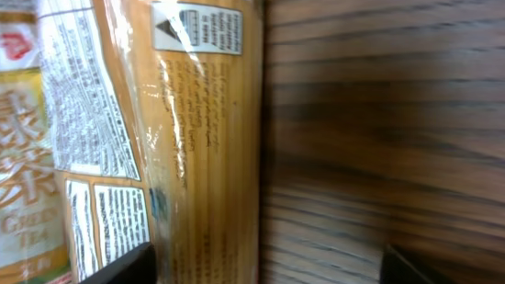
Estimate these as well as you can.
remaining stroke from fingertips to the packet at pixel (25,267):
1.1 centimetres
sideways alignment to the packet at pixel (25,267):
Left 9.3 centimetres
